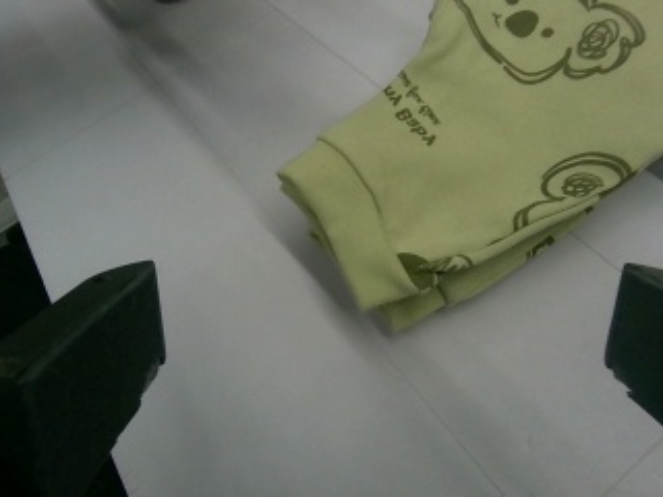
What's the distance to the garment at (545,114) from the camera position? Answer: 186 mm
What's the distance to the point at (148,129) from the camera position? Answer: 265 mm
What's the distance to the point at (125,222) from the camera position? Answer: 235 mm
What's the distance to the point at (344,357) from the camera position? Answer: 179 mm
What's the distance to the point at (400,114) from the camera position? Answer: 188 mm
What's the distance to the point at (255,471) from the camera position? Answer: 166 mm
